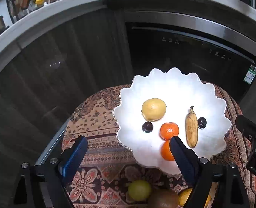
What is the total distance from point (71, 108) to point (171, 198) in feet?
1.40

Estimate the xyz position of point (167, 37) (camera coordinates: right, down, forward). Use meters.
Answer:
(0.152, -0.258, 0.369)

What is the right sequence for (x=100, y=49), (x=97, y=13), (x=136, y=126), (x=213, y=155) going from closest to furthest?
(x=213, y=155) → (x=136, y=126) → (x=97, y=13) → (x=100, y=49)

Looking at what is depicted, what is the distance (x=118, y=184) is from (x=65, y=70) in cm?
36.4

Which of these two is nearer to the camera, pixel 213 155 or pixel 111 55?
pixel 213 155

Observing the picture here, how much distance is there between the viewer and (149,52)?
474 millimetres

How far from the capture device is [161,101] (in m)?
0.27

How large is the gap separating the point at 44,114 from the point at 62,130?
0.11 metres

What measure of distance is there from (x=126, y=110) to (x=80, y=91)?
0.24 metres

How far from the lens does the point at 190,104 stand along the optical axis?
29.2cm

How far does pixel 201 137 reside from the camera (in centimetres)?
23.7

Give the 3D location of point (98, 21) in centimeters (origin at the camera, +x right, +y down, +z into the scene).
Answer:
(-11.3, -31.9, 35.0)

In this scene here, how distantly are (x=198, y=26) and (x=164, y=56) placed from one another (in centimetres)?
21.1

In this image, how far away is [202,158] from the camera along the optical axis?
67 millimetres

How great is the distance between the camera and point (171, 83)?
320mm

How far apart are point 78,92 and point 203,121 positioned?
42.7 cm

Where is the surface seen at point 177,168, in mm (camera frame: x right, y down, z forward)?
(94, 123, 182)

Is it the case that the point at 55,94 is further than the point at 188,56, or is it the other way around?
the point at 188,56

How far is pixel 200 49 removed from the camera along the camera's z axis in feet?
1.07

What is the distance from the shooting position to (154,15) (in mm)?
322

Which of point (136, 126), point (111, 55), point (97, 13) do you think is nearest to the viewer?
point (136, 126)

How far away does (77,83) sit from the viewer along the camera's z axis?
0.39 metres

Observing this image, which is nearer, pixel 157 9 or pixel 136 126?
pixel 136 126
